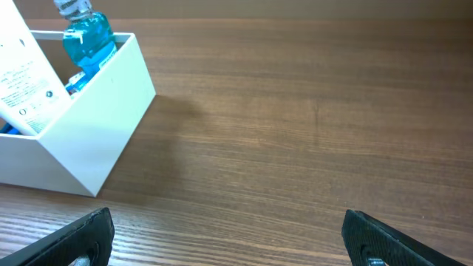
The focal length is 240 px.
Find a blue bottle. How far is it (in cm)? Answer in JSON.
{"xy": [89, 39], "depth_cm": 26.0}
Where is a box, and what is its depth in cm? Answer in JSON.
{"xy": [61, 161], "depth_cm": 21.9}
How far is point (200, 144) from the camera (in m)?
0.317
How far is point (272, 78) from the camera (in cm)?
40.6
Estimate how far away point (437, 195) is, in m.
0.254
